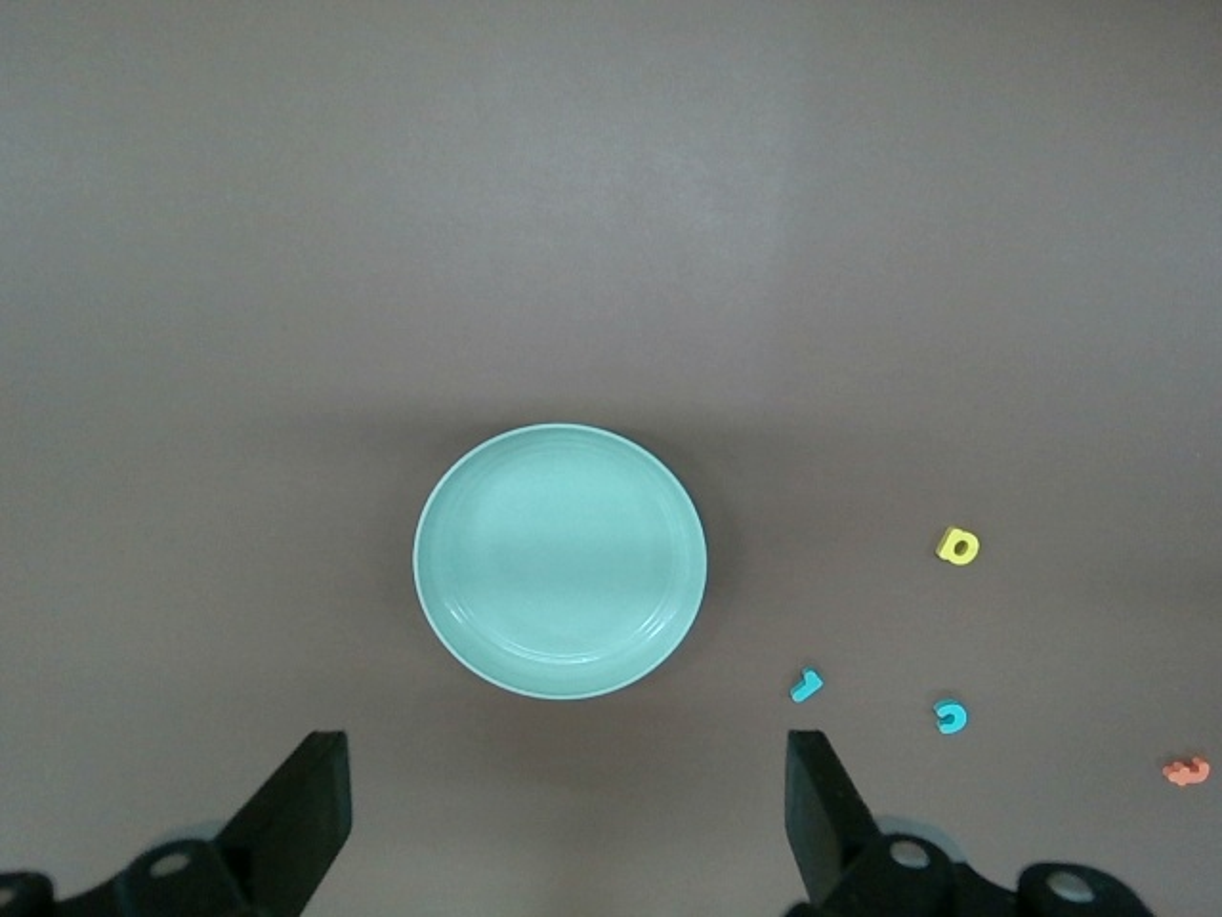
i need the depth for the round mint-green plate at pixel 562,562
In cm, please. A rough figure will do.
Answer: 52
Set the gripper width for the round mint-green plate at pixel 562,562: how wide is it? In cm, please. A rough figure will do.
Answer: 20
